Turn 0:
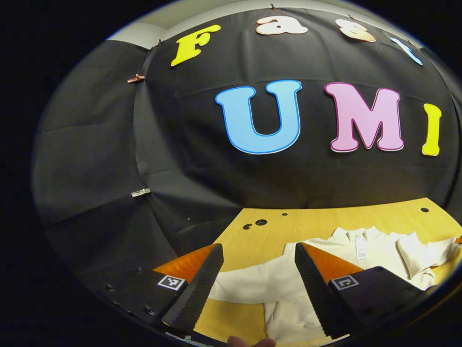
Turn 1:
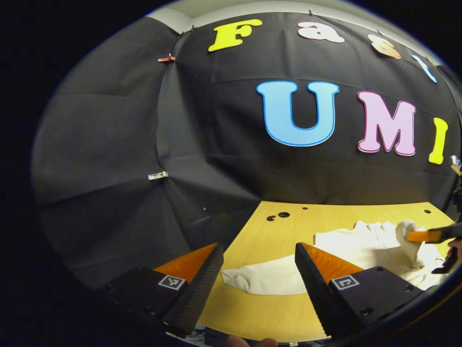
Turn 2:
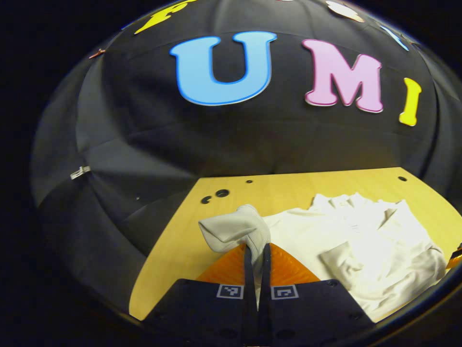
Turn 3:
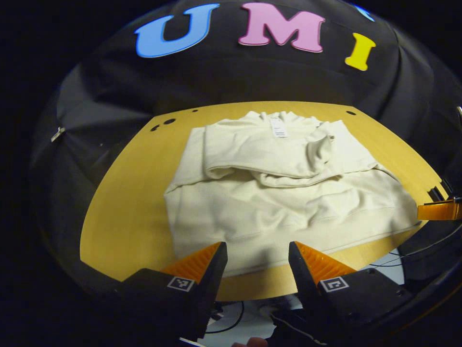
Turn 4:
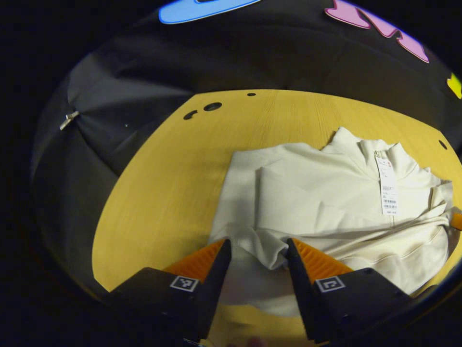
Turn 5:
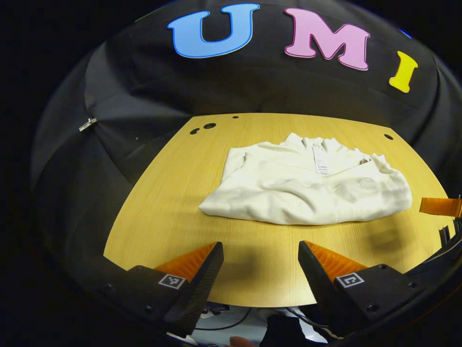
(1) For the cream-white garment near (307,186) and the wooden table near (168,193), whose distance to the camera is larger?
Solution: the wooden table
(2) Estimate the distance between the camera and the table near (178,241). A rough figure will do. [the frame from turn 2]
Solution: 347mm
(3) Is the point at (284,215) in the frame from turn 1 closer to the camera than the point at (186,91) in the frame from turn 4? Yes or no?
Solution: no
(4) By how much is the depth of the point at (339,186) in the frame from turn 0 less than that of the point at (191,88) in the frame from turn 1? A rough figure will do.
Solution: 89mm
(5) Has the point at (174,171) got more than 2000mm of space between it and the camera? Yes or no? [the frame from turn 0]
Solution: no
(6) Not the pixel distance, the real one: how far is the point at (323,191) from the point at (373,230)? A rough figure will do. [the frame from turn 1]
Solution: 308mm
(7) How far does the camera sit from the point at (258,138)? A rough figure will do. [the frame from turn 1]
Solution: 597mm
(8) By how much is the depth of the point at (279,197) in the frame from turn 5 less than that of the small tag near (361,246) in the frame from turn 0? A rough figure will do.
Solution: 39mm
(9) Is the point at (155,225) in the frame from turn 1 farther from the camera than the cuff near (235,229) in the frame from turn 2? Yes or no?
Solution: yes
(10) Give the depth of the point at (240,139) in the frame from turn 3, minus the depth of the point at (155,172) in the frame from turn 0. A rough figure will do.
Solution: -317mm
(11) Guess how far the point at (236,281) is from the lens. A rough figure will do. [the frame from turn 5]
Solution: 182mm
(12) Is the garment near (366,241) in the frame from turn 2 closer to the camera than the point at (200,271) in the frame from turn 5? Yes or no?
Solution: no
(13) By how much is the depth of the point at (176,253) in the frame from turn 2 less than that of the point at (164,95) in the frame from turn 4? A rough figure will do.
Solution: 127mm
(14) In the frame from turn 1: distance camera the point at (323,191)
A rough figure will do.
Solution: 593mm
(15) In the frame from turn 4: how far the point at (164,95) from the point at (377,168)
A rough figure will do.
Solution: 624mm
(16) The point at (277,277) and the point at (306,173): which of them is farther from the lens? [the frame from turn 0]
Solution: the point at (306,173)
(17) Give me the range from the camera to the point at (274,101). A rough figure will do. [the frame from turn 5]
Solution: 533mm
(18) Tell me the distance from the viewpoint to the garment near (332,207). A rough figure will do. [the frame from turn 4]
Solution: 152mm
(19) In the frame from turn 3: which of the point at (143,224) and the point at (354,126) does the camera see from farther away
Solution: the point at (354,126)
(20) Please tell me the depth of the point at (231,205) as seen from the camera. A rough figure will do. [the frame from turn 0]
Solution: 768mm
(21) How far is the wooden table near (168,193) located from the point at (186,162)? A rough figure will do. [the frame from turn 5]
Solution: 128mm
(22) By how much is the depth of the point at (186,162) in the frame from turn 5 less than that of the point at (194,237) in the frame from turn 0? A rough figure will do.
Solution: 303mm
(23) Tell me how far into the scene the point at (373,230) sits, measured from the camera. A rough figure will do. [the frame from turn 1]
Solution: 338mm
